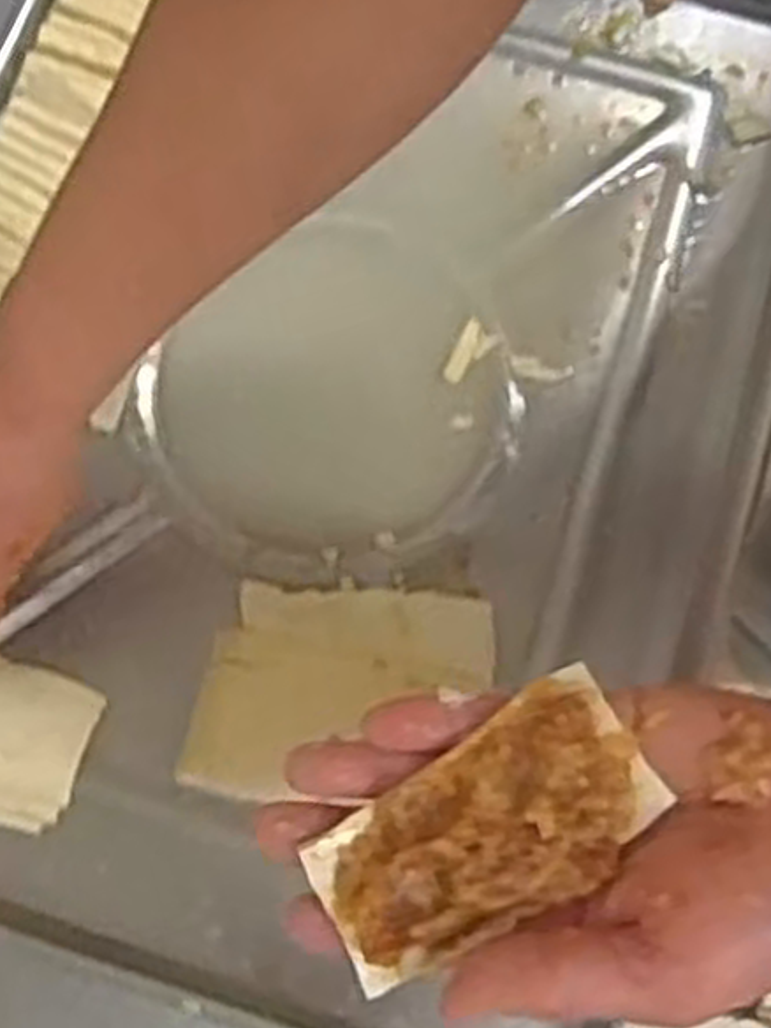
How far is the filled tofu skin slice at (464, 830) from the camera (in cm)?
42.8
